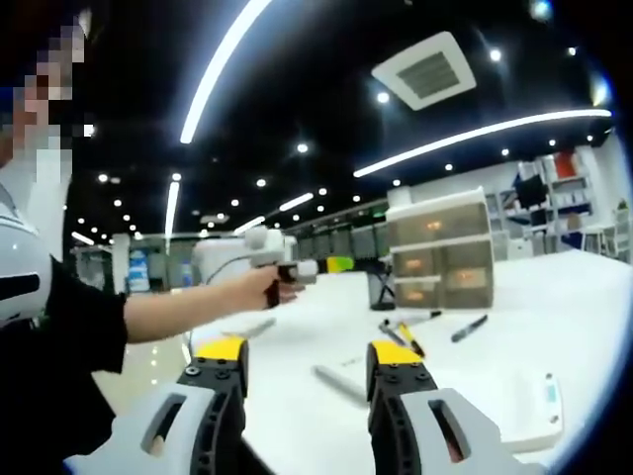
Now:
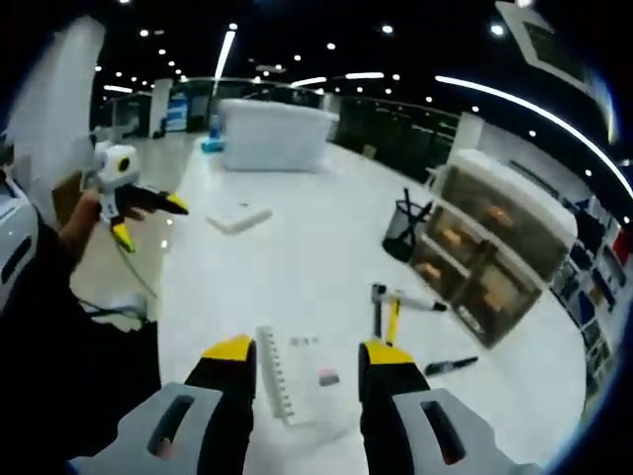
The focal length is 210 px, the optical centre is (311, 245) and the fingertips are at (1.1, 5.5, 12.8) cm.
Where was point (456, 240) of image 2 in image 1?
[417, 264]
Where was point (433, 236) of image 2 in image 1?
[402, 274]
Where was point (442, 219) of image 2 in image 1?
[401, 259]
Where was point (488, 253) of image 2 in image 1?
[441, 254]
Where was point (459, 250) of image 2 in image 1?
[423, 268]
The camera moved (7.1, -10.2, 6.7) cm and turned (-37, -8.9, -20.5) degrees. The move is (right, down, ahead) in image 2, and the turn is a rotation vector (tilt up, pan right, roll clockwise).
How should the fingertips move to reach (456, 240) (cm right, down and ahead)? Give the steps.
Same point in image 1: (417, 264)
Lens distortion: too large to triangulate
Estimated depth ≈ 26.3 cm
Right of the camera ≈ 22.0 cm
Down from the camera ≈ -0.6 cm
From the fingertips = (right, down, depth) − fingertips = (22.0, -0.6, 26.3) − (1.1, 5.5, 12.8) = (20.9, -6.1, 13.5) cm
Between the fingers? no
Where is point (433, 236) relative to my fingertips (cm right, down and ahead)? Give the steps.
Same point in image 1: (402, 274)
Lens distortion: too large to triangulate
Estimated depth ≈ 30.1 cm
Right of the camera ≈ 20.0 cm
Down from the camera ≈ -1.5 cm
From the fingertips = (right, down, depth) − fingertips = (20.0, -1.5, 30.1) − (1.1, 5.5, 12.8) = (18.9, -7.0, 17.3) cm
Between the fingers? no
